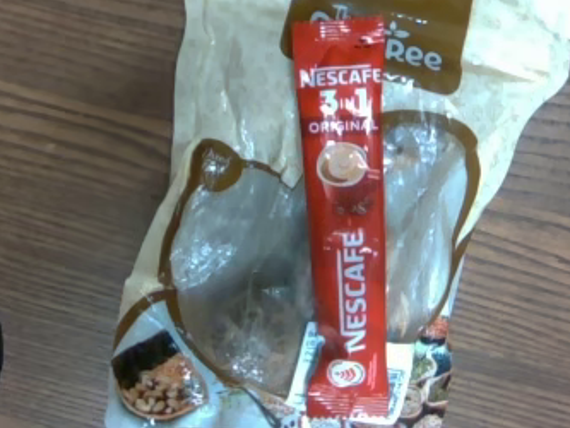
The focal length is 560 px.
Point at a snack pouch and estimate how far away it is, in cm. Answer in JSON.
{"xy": [480, 5], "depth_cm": 21.7}
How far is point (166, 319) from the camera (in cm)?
23.1
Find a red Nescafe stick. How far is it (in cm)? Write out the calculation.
Pixel: (336, 45)
Opposite edges: (308, 218), (384, 217)
Size in the image = √((384 - 308)² + (218 - 217)²) = 76 px
Real size ≈ 2.8 cm
Depth = focal length × real size / size in the image = 560 × 2.8 / 76 = 20.6 cm
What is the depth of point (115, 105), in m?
0.242
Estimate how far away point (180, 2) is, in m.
0.234
